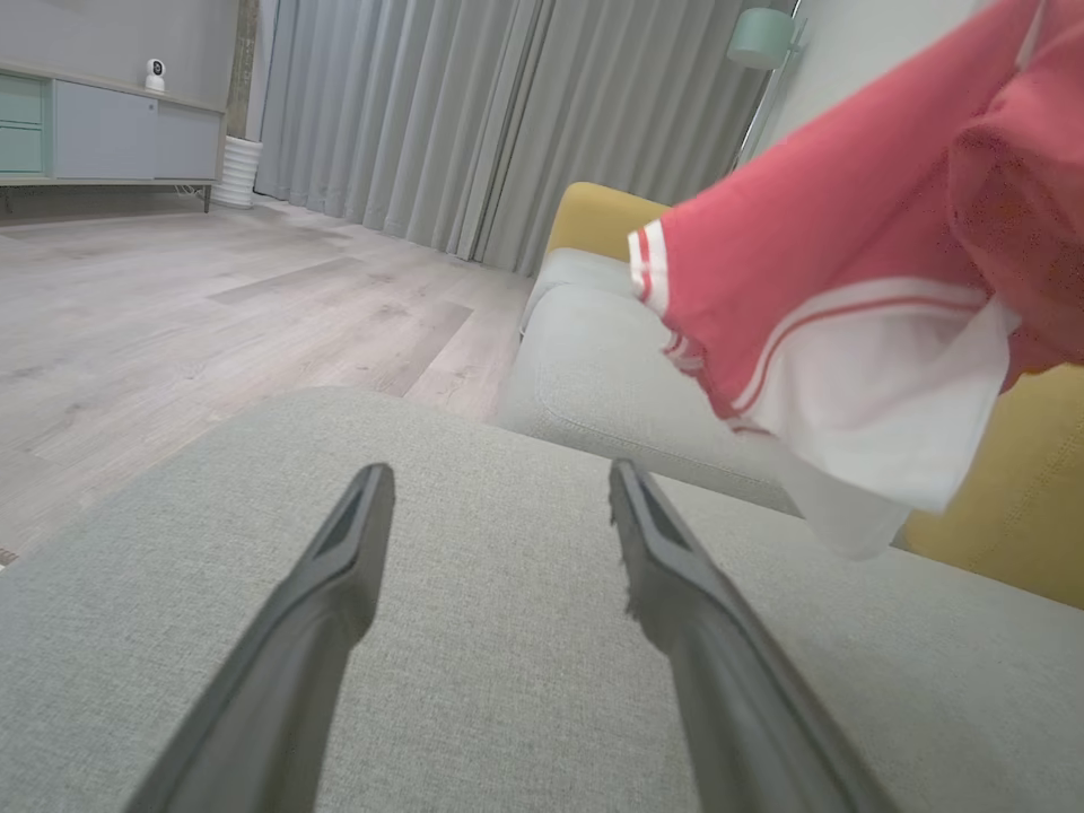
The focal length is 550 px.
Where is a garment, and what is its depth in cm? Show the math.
Location: (907, 263)
Endpoints: (880, 79), (1060, 362)
Span in the image = √((1060 − 880)² + (362 − 79)²) = 335 px
Real span ≈ 12.8 cm
Distance from the camera = focal length × real span ÷ span in the image = 550 × 12.8 ÷ 335 = 21.0 cm
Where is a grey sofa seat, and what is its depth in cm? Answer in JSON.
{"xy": [601, 396], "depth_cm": 77.4}
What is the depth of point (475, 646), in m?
0.28
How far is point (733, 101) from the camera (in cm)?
336.9
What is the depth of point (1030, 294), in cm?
18.5
